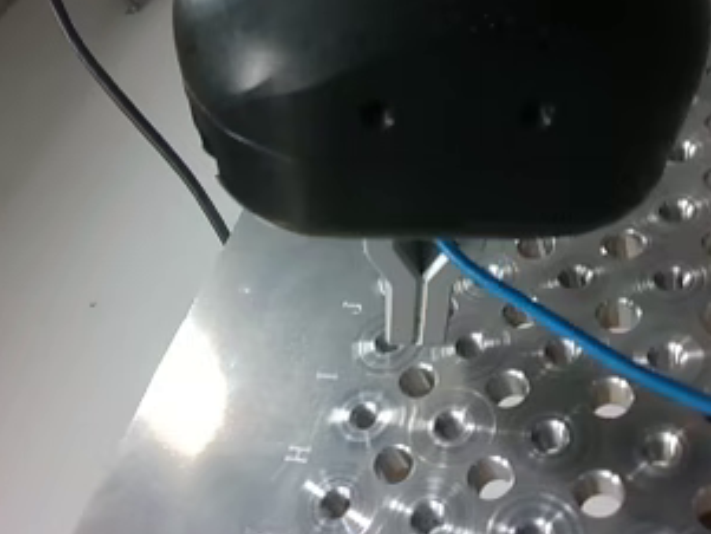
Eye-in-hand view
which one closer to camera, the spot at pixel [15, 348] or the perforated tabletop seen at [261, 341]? the perforated tabletop seen at [261, 341]
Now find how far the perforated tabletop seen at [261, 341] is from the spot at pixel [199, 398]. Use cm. roughly 2.0cm
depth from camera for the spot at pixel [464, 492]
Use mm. roughly 138mm
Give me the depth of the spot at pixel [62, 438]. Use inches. roughly 42.2in
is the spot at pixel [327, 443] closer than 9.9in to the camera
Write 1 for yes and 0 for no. 1
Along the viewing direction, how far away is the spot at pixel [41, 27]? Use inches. roughly 87.6in
